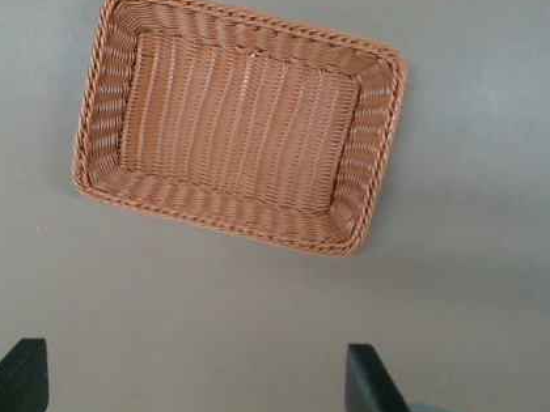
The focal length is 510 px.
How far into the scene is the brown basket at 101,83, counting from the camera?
Somewhere near 0.547 meters.

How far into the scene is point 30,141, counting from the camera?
Somewhere near 0.605 meters.

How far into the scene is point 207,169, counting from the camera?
Somewhere near 0.623 meters.

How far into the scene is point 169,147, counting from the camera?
Somewhere near 0.615 meters.

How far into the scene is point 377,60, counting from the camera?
Somewhere near 0.562 meters.

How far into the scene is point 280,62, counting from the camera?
Somewhere near 0.603 meters.

